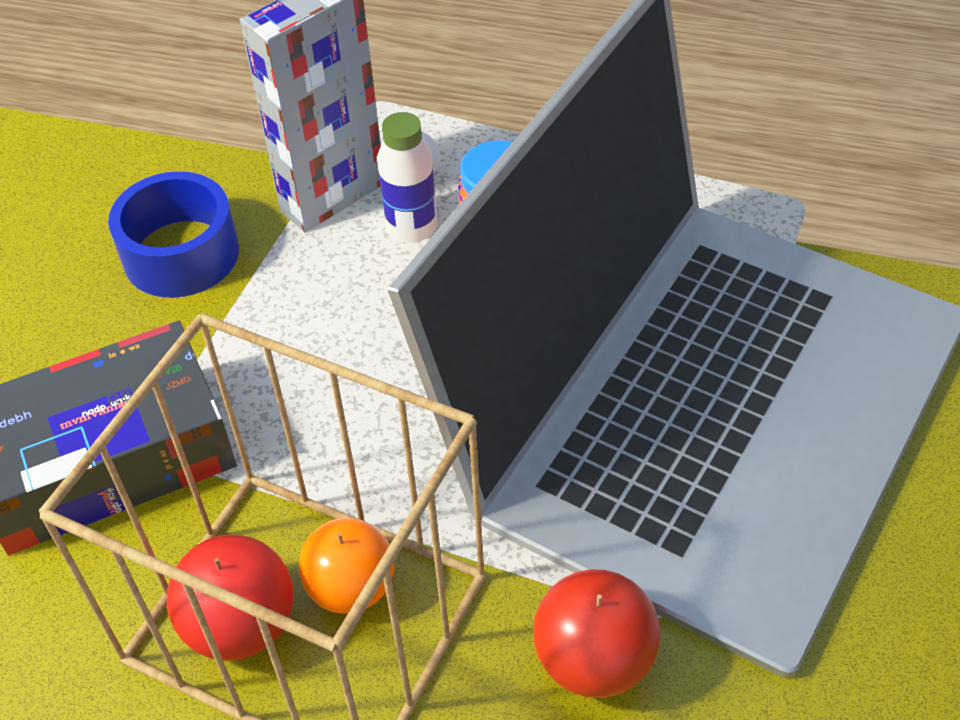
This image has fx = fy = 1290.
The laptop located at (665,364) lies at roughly 953 millimetres from the camera.
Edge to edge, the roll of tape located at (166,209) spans 91 millimetres.
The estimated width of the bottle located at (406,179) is 41 millimetres.
